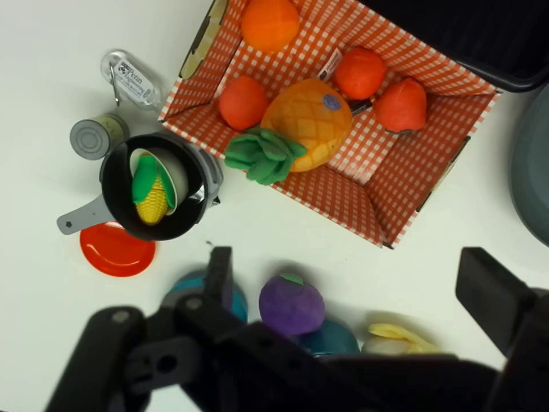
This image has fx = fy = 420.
- Check whether point (177, 377) lies at a greater depth than the basket at (418, 157). Write 1 for yes and 0 for no.
- 0
- Which would the camera see as farther away: point (488, 138) or point (185, 334)?
- Point (488, 138)
- Depth to point (174, 293), please. In mm, please. No need to be exact.
- Around 544 mm
- How far off is point (358, 313) from whoever took this picture (mm)? No need to be exact.
- Around 570 mm
- From the camera, how far is point (368, 36) (mm)? No need to be exact.
- Around 394 mm
- Distance of point (426, 34) from the lens (mm)? No need to be exact.
- Around 455 mm
- what's the real distance the basket at (418, 157) to point (174, 293)
In mm, please. No need to be exact.
- Around 341 mm
